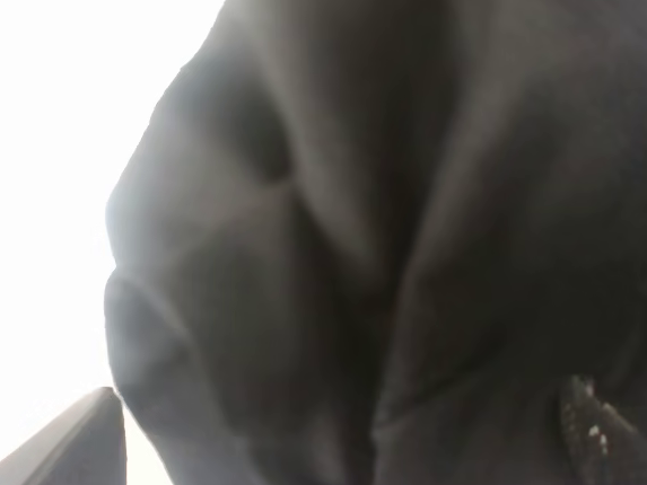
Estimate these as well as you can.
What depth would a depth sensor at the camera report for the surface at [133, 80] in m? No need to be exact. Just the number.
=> 0.20
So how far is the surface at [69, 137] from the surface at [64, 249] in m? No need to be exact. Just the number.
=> 0.04
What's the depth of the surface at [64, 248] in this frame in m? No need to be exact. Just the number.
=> 0.23
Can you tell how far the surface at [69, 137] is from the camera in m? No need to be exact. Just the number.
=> 0.21
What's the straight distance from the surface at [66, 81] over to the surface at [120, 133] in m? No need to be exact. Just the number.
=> 0.02
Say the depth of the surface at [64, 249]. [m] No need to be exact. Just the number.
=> 0.23
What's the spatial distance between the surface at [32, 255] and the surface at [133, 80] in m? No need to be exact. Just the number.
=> 0.07
